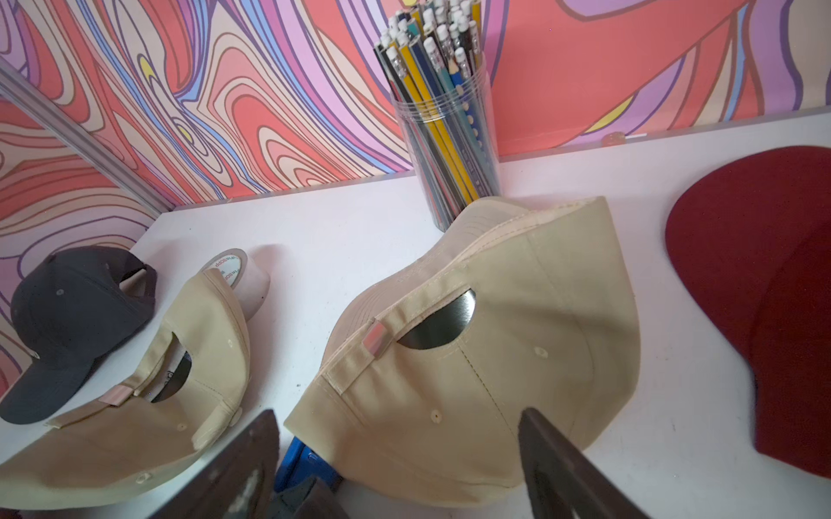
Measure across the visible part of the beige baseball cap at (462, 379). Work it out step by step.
Physical span ≈ 20.0 cm
Opposite edges: (343, 478), (621, 249)
Span in pixels = √((621 - 343)² + (478 - 249)²) = 360 px
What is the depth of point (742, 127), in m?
0.292
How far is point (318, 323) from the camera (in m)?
0.342
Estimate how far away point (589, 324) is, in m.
0.163
